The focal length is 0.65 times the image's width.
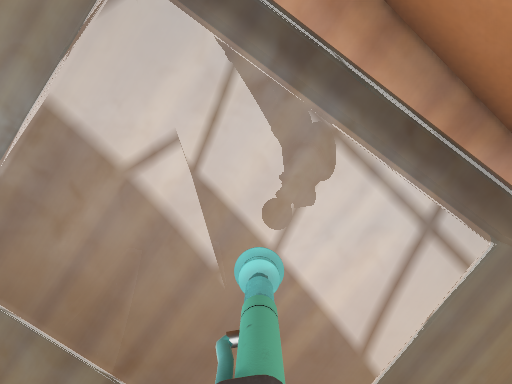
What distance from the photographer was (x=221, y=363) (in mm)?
130

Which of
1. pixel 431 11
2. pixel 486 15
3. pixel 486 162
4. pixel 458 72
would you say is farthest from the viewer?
pixel 486 162

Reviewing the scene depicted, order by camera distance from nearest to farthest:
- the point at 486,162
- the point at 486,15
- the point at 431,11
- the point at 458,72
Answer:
the point at 486,15 → the point at 431,11 → the point at 458,72 → the point at 486,162

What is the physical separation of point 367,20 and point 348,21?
0.01 meters

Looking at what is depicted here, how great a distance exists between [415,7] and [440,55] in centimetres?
4.7

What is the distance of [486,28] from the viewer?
0.21 meters

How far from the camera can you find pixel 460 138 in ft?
0.95

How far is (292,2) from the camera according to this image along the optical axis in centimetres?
27.4

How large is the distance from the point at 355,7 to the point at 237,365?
273 millimetres

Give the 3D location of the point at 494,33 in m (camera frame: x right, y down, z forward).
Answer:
(0.148, -0.098, 0.212)

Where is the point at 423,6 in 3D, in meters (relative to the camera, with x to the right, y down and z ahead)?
(0.118, -0.130, 0.241)

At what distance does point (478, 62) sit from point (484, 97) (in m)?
0.04

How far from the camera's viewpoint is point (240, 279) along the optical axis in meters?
0.21

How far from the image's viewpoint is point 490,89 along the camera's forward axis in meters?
0.26

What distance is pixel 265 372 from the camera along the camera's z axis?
0.11 m

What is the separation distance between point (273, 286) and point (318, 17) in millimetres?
213

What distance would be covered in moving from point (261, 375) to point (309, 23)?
0.26 m

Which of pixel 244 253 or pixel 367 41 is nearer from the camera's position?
pixel 244 253

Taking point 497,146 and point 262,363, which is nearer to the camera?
point 262,363

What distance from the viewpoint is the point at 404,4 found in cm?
25.5

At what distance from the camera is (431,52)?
0.919 ft

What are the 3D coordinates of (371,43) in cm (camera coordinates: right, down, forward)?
(9.4, -12.1, 27.9)

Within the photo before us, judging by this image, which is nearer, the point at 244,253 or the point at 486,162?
the point at 244,253
